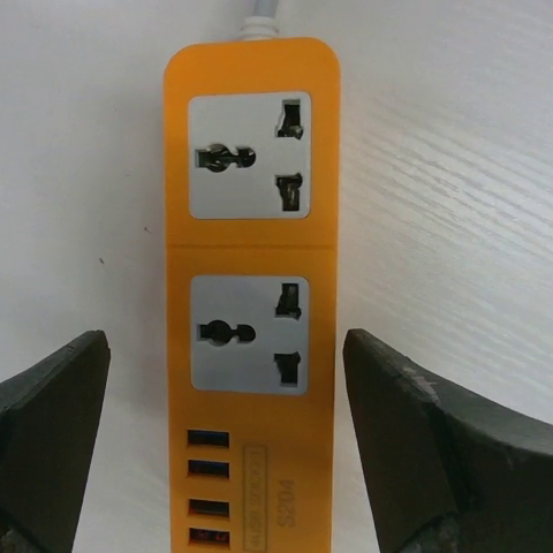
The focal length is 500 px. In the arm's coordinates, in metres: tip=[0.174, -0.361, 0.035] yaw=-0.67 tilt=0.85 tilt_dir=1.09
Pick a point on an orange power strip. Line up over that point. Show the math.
Orange power strip: at (250, 91)
Spot straight below the gripper: (226, 340)
Error right in the image ≈ 0.009 m
Error up in the image ≈ 0.069 m
Image right, in the arm's axes = (cos(yaw), sin(yaw)) = (cos(-0.67), sin(-0.67)) = (0.784, -0.621)
Image up, in the arm's axes = (-sin(yaw), cos(yaw)) = (0.621, 0.784)
Move = error right · image right + error up · image up = 0.009 · (0.784, -0.621) + 0.069 · (0.621, 0.784) = (0.050, 0.049) m
Goal = tip + move = (0.174, -0.361) + (0.050, 0.049) = (0.224, -0.312) m
Length of the move = √(0.050² + 0.049²) = 0.070 m
Already lined up (within 0.02 m)? 0.070 ≥ 0.02, so no
